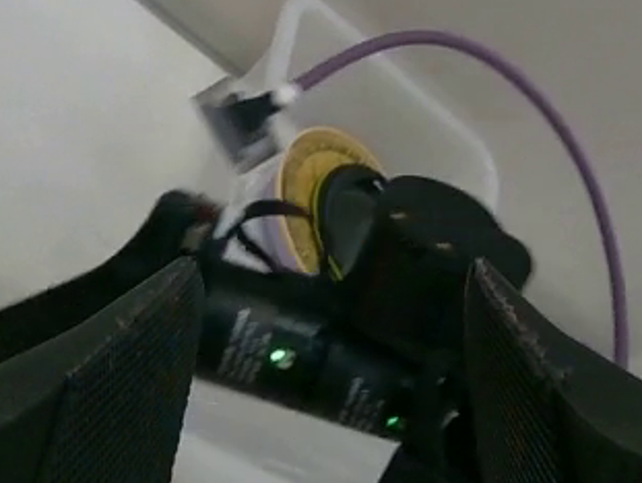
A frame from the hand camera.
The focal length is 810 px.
<question>I want the one farther from the camera, the spot at pixel 95,172 or the spot at pixel 502,461.</question>
<answer>spot at pixel 95,172</answer>
<question>Say whether the spot at pixel 391,137 is located less than 0.6 m from the camera that shot this.</question>
<answer>No</answer>
<question>In terms of distance to the camera, which is greater: the spot at pixel 174,170 or the spot at pixel 65,302?</question>
<answer>spot at pixel 174,170</answer>
<question>Work out whether the spot at pixel 358,77 or the spot at pixel 620,434 is the more distant one.</question>
<answer>spot at pixel 358,77</answer>
<question>How far apart are the spot at pixel 95,172 and the spot at pixel 391,137 in real space, point to point? Use metres. A rough figure will do. Just the number.</question>
<answer>0.33</answer>
